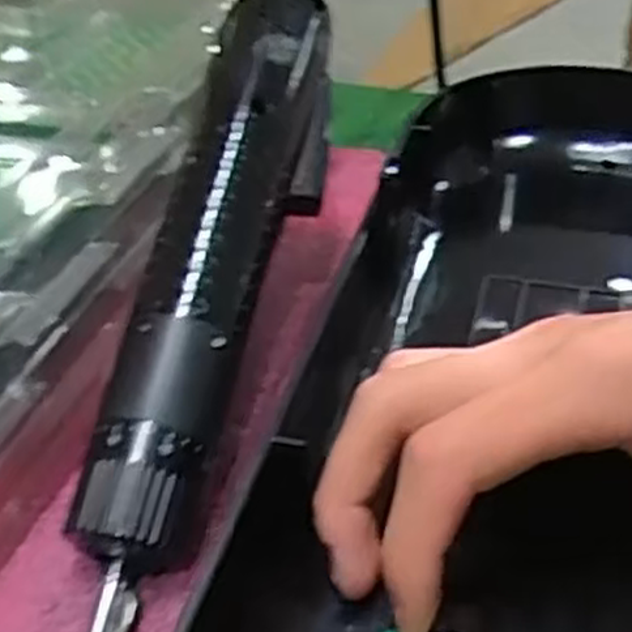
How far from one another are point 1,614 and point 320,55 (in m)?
0.20

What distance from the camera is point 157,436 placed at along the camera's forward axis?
25.6cm

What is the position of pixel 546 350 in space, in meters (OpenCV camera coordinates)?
(0.055, 0.008, 0.234)

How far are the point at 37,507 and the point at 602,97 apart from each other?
27.5 centimetres

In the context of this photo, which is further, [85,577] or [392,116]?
[392,116]

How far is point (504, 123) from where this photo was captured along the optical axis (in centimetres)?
41.2

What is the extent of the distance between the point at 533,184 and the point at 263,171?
0.513 feet

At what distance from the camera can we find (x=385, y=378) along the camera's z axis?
249 millimetres

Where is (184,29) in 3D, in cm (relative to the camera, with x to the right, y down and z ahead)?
(-5.7, -12.5, 42.9)

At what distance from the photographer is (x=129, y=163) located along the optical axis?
334 millimetres

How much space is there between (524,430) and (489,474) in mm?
13

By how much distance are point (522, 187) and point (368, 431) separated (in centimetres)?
20.2

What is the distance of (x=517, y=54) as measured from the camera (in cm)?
55.6

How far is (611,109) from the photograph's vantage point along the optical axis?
408 millimetres

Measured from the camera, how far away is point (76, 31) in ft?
1.36

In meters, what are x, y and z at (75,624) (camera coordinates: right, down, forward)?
(-0.062, 0.079, 0.255)

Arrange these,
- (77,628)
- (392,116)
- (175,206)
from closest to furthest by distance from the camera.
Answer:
(77,628), (175,206), (392,116)

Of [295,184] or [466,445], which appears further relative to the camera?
[295,184]

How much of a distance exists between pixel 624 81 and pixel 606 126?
0.02 meters

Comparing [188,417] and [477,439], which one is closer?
[477,439]

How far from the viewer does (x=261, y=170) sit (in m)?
0.30

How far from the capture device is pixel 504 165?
1.364 feet

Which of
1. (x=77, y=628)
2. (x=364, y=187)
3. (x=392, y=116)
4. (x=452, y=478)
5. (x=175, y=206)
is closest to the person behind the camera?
(x=452, y=478)
